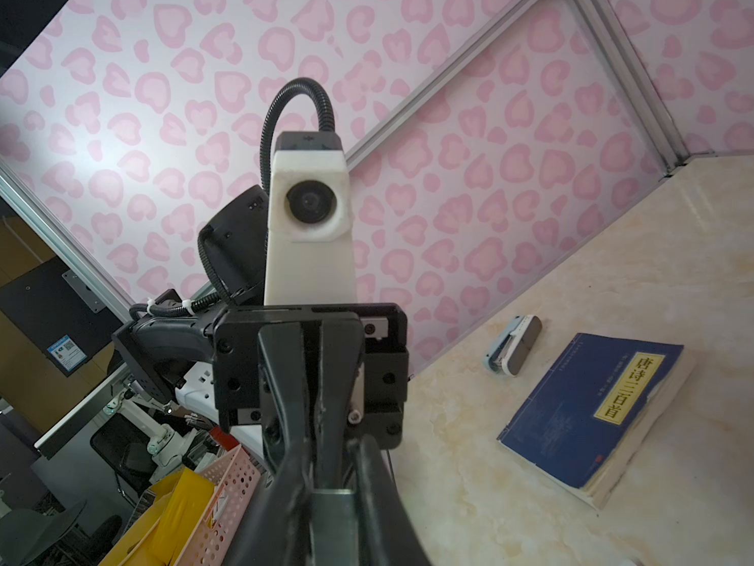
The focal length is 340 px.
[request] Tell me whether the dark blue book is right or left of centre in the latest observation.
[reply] right
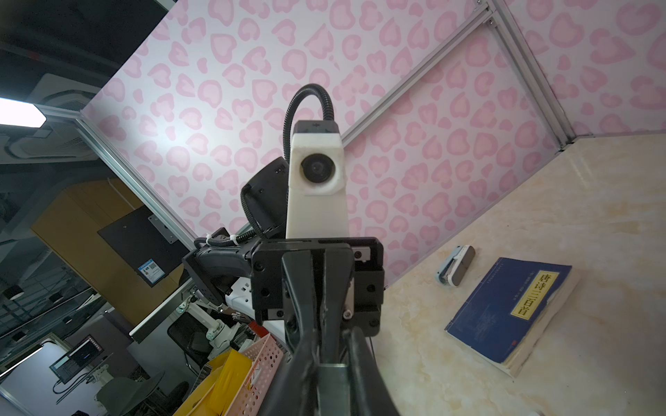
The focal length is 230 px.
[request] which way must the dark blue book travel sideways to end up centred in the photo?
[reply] left
